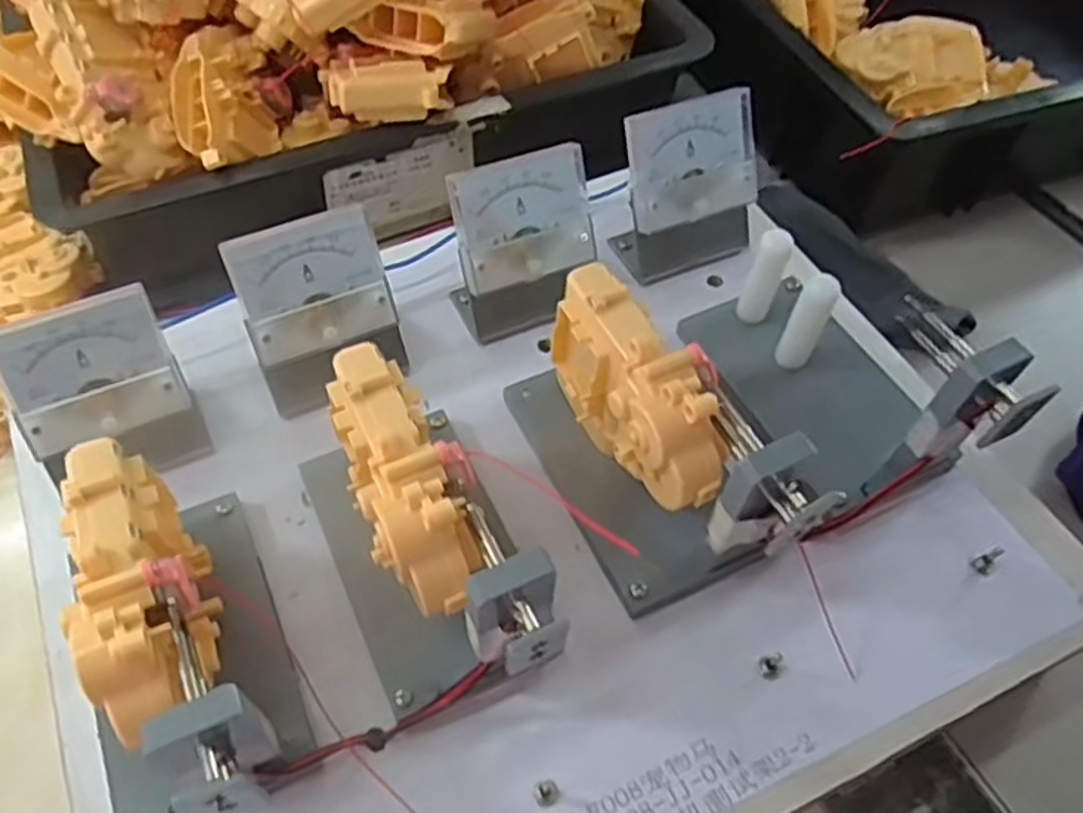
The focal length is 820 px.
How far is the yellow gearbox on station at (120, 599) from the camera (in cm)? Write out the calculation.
Edge pixels: (135, 456), (135, 748)
Actual size: about 10.2 cm
Apparent size = 748 - 456 = 292 px
Distance = focal length * actual size / apparent size = 820 * 10.2 / 292 = 28.6 cm
